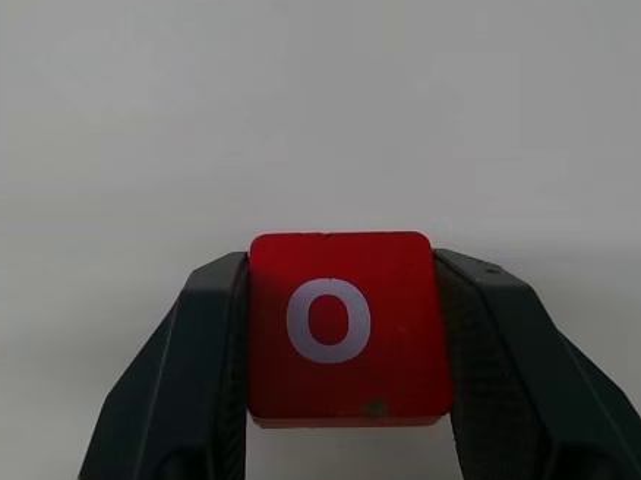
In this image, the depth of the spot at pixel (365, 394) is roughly 3.4 inches.
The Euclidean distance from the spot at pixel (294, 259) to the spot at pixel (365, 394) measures 0.9 inches.
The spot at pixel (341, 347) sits 3.5 inches from the camera.
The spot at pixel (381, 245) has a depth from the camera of 3.8 inches.
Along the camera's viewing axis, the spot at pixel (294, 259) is 3.7 inches out.
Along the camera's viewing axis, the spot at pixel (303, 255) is 3.7 inches out.
